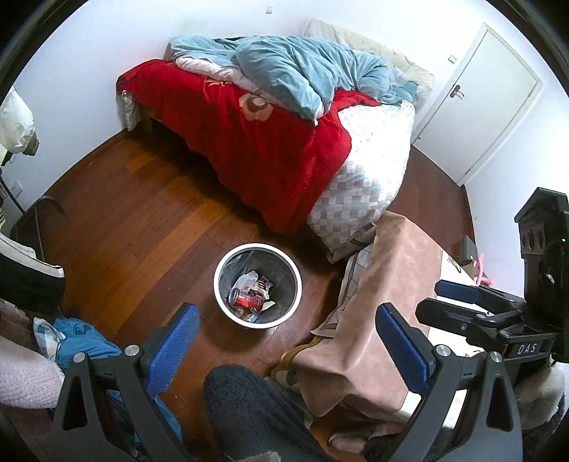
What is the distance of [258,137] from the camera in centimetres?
70.1

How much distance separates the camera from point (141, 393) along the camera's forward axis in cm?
4.7

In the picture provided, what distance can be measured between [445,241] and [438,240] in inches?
4.49

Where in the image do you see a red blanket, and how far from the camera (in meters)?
[256,142], 0.712 meters

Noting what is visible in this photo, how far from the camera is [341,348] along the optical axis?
18.03 inches

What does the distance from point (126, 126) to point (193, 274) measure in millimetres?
1197

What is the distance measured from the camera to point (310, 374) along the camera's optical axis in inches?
17.83

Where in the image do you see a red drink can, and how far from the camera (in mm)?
(247,302), 680 mm

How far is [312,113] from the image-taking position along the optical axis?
58.0 cm

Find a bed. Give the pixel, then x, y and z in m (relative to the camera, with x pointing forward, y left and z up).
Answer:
(370,170), at (0.641, -0.269, 0.228)

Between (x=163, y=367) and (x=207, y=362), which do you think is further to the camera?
(x=207, y=362)

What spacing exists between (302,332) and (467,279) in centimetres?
70.4

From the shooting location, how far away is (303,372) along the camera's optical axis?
1.559 ft

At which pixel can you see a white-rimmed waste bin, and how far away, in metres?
[227,263], 0.614 metres

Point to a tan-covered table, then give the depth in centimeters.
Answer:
[372, 349], 41.0 centimeters

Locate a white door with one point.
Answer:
(494, 96)

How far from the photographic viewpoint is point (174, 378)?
1.964 ft

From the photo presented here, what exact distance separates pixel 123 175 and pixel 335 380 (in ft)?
4.433

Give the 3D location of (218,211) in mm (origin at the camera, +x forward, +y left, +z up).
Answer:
(997, 324, 144)

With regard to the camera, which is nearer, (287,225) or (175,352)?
(175,352)

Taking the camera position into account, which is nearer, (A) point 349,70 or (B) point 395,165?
(B) point 395,165

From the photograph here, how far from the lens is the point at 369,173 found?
63.9cm

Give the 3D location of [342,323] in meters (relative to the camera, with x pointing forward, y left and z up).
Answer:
(0.540, -0.149, -0.217)
